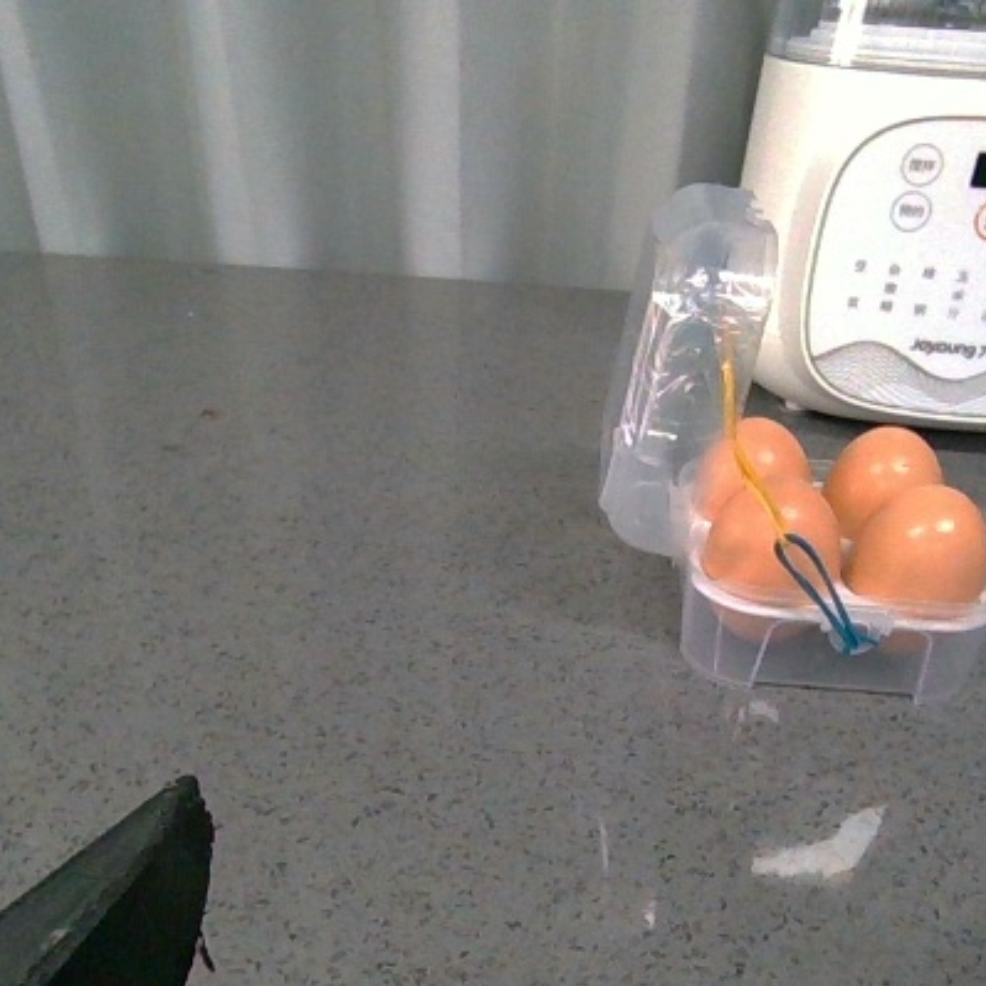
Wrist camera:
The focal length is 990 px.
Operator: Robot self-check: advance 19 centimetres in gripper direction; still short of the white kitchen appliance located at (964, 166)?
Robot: yes
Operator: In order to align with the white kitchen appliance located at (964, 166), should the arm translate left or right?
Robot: Right for the white kitchen appliance located at (964, 166).
